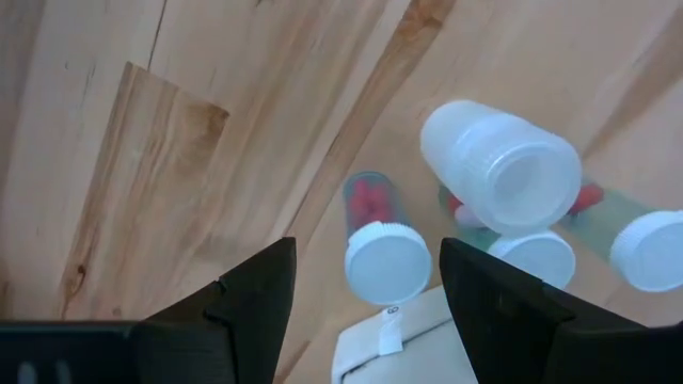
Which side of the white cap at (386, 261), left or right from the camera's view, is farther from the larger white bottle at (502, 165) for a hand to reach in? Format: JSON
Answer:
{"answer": "left"}
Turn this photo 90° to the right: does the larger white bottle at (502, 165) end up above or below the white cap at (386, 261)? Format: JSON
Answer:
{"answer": "below"}
